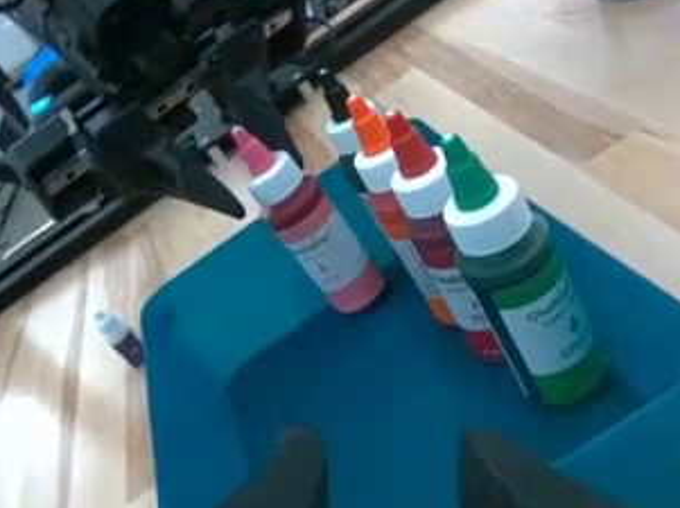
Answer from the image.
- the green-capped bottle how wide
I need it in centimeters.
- To grasp the green-capped bottle, the gripper must open about 3.1 centimetres.
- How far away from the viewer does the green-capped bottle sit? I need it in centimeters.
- From where the picture was taken, the green-capped bottle is about 24.6 centimetres away.
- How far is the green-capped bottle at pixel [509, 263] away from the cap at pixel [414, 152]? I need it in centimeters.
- The 3D distance between the green-capped bottle at pixel [509, 263] and the cap at pixel [414, 152] comes to 6.0 centimetres.
